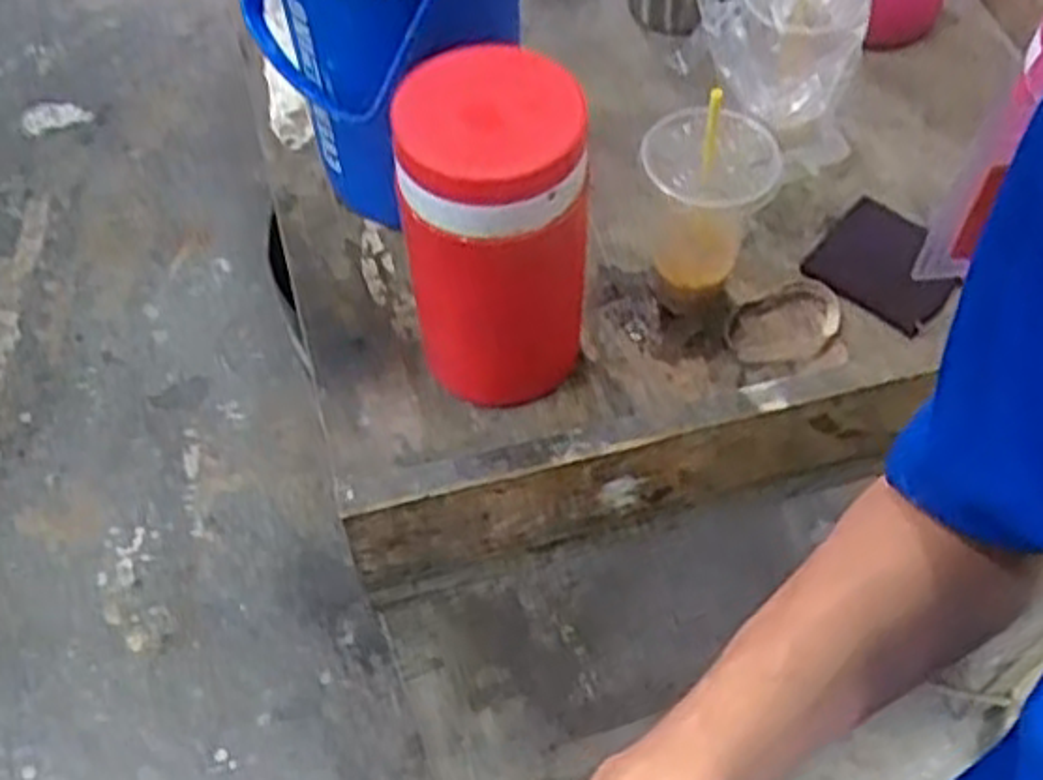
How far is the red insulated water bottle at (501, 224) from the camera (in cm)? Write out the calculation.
Edge pixels: (489, 44), (489, 406)
Physical span ≈ 23.6 cm
Span in the image = 406 − 44 = 362 px
Focal length ≈ 1110 px
Depth = focal length × physical span / span in the image = 1110 × 23.6 / 362 = 72.4 cm
